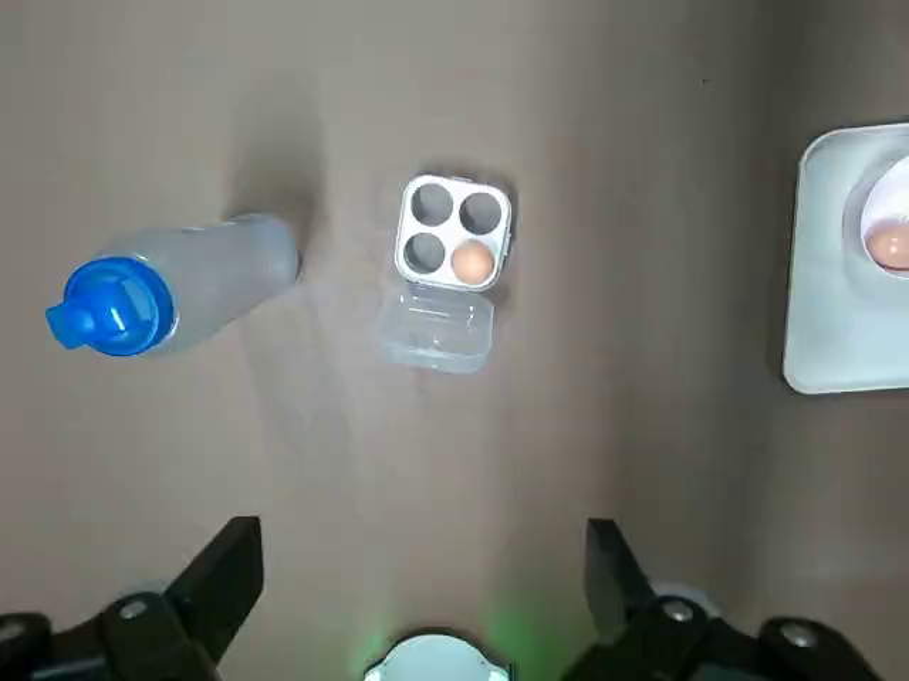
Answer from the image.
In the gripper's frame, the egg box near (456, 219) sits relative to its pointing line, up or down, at 5.0 in up.
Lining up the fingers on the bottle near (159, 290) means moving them 7.3 in to the left and 2.5 in up.
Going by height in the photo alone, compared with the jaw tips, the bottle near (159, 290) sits higher.
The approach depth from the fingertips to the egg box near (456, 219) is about 15.6 in.
